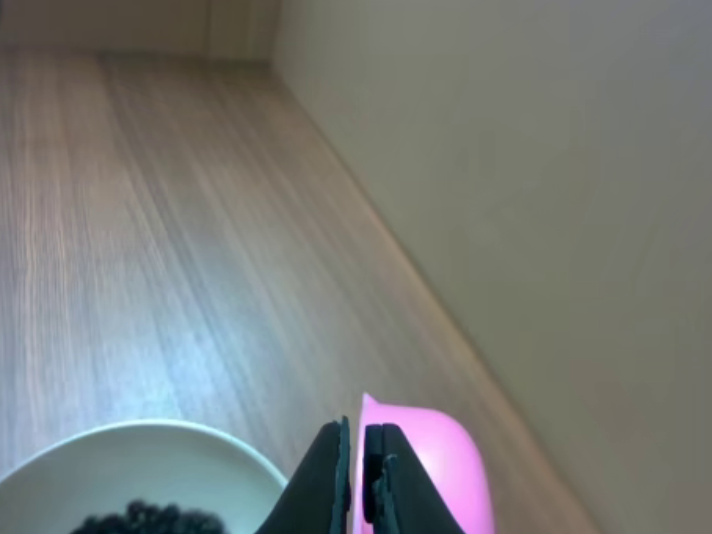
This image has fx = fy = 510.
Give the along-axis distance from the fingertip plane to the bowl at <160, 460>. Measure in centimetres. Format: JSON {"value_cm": 13.6}
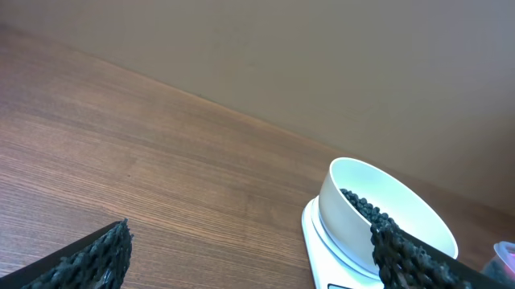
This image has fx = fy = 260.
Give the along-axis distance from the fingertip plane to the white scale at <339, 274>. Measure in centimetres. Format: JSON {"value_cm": 13.0}
